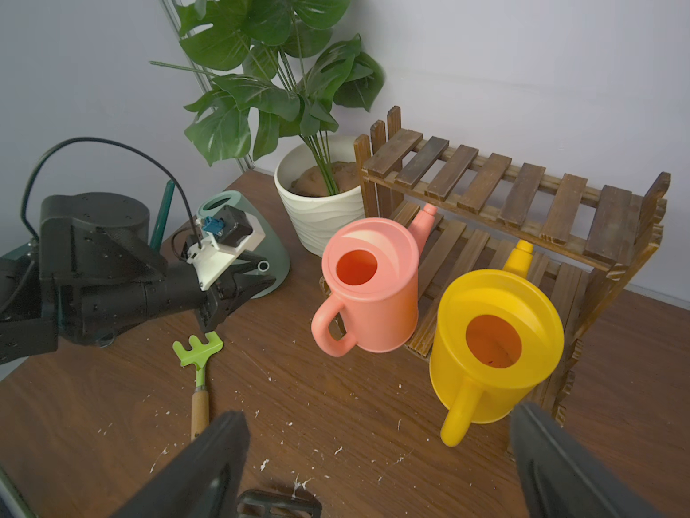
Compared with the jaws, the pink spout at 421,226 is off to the right.
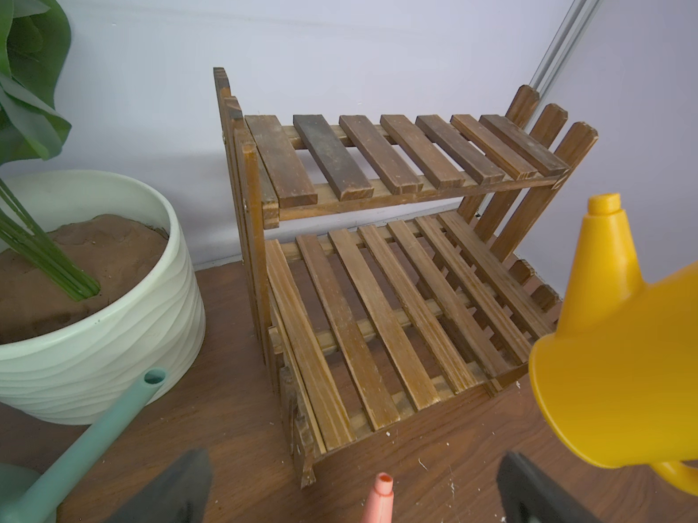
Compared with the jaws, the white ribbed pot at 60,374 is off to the left.
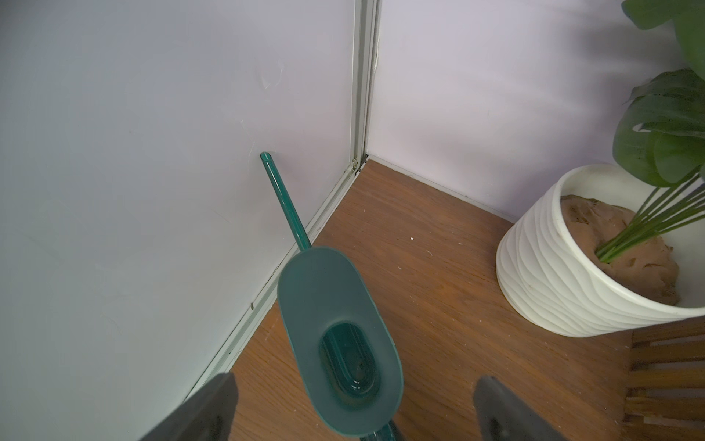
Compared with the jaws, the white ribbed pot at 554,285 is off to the right.
